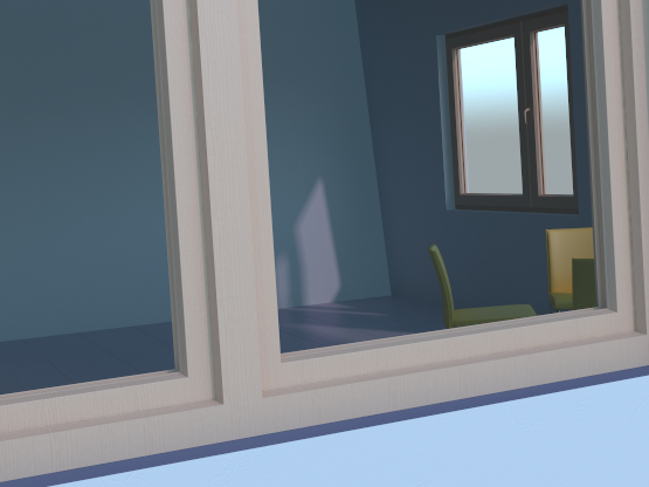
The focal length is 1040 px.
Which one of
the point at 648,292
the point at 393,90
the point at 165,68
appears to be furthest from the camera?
the point at 393,90

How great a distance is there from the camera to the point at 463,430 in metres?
1.87

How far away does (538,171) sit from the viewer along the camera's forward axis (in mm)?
6635

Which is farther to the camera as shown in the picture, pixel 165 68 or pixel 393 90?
pixel 393 90

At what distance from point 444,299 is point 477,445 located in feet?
9.77

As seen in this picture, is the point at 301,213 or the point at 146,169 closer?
the point at 146,169

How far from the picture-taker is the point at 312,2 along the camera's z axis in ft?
27.4

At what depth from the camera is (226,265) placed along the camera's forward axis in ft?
5.68

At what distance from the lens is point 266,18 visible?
26.8 feet

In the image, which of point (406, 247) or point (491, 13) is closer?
point (491, 13)

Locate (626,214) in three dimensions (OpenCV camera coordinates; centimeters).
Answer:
(61, -6, 212)

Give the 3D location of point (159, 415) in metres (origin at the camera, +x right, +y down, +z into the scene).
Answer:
(-0.27, 0.28, 1.70)

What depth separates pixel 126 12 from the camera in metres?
7.70

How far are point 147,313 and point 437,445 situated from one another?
19.8 feet

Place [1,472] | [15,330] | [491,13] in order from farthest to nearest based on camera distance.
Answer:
[15,330] → [491,13] → [1,472]

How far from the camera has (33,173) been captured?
7321 millimetres

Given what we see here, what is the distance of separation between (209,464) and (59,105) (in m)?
6.17

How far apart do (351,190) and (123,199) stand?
1.87 meters

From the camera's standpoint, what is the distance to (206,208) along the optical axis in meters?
1.73

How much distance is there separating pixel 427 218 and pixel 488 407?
5959 mm

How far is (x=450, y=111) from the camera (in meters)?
7.47

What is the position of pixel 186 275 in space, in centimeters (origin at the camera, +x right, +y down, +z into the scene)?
(-23, 5, 173)

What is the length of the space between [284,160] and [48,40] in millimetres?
2012
